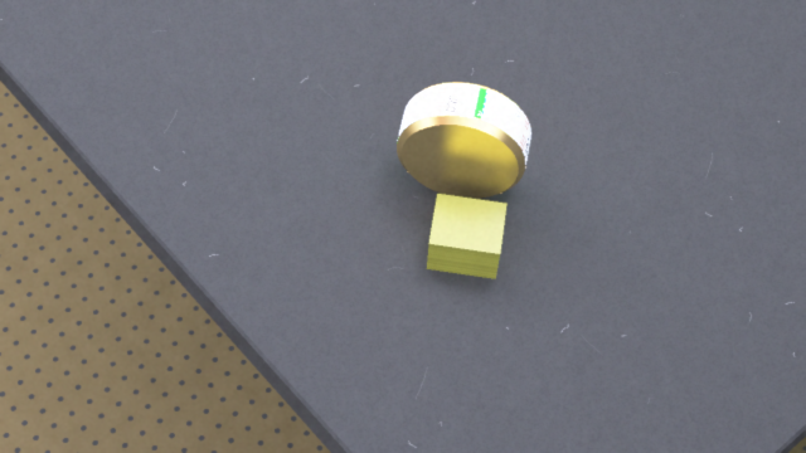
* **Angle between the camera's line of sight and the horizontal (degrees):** 56 deg
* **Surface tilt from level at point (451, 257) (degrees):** 90 deg
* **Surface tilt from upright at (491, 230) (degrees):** 90 deg
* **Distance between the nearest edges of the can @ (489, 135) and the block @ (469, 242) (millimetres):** 16 mm
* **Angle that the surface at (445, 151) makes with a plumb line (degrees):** 0 deg
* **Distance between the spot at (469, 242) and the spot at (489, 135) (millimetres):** 69 mm
